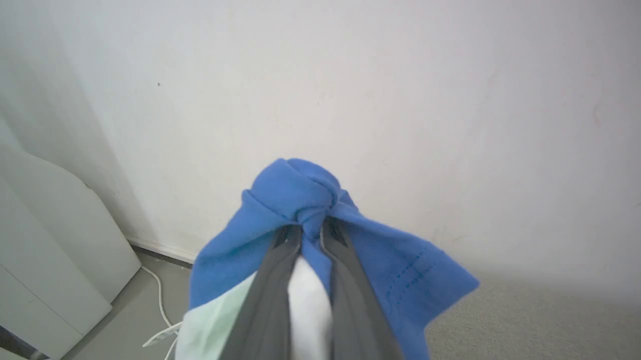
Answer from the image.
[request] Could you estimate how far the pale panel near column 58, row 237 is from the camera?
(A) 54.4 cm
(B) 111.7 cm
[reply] (A)
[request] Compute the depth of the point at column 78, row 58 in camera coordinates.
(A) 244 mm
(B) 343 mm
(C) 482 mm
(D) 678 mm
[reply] (C)
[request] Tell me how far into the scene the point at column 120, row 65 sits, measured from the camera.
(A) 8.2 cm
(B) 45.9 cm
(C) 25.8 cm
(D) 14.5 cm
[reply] (B)
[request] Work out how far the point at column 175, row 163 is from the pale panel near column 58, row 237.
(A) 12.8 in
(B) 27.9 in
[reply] (A)
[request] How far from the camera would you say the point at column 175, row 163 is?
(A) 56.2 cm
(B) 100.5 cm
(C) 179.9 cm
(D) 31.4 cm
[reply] (A)
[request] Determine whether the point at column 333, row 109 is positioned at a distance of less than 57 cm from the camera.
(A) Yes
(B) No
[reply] (A)
